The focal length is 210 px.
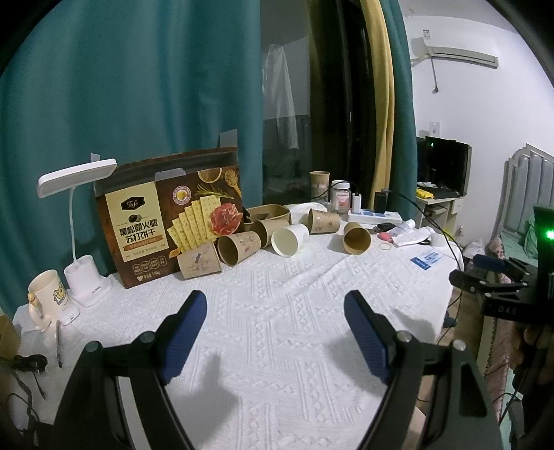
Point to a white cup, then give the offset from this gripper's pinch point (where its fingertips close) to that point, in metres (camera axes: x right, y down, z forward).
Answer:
(289, 239), offset (0.034, -0.027, 0.368)

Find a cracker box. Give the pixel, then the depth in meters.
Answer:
[169,216], 0.410 meters

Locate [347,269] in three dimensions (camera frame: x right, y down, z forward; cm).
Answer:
(16.1, 7.3, 44.8)

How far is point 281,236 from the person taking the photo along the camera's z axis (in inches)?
20.07

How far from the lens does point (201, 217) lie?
0.457 metres

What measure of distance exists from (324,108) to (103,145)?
3.981ft

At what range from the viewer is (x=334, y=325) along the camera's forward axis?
1.013 ft

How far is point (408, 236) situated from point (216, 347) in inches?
22.35

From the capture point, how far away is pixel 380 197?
64.9cm

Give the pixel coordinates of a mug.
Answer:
(46, 294)

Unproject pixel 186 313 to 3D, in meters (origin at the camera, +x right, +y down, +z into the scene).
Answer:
(-0.042, 0.037, 0.091)

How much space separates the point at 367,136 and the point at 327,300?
104.7 centimetres

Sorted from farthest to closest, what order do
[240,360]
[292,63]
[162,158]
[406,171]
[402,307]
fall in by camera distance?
[292,63]
[406,171]
[162,158]
[402,307]
[240,360]

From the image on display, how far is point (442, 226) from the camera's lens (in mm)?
1304

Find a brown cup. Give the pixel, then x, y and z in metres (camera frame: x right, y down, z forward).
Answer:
(356, 237), at (0.210, 0.005, 0.517)

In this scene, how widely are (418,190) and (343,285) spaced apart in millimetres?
1107

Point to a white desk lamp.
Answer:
(83,276)

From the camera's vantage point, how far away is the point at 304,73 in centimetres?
113.1

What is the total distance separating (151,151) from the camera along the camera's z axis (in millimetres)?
434

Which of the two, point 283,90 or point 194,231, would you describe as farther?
point 283,90

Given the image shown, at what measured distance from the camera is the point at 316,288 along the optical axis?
15.72 inches

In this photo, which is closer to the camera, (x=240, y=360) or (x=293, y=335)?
(x=240, y=360)
